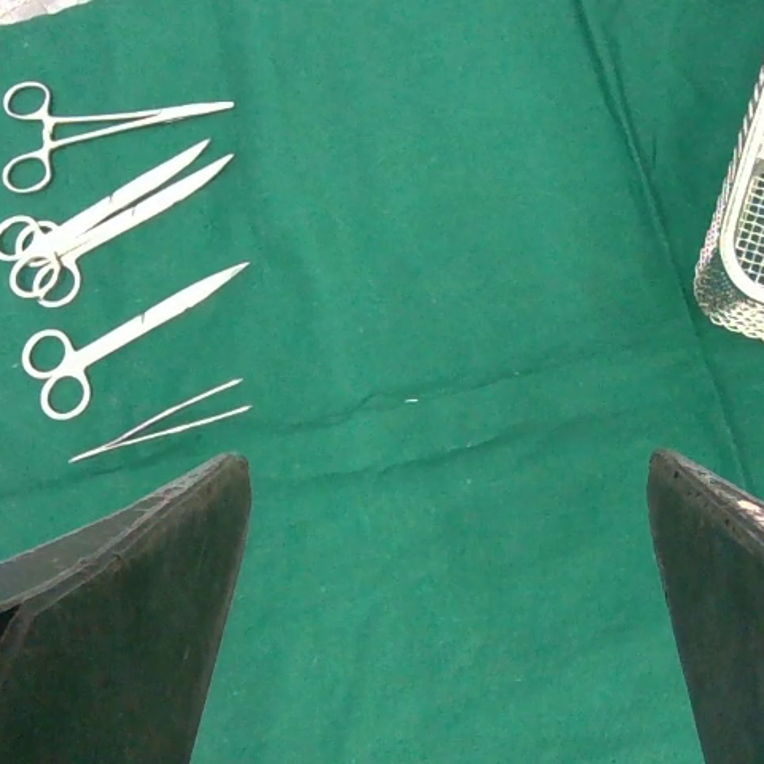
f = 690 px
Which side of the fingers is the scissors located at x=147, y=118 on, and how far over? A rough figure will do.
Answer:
Left 17 centimetres.
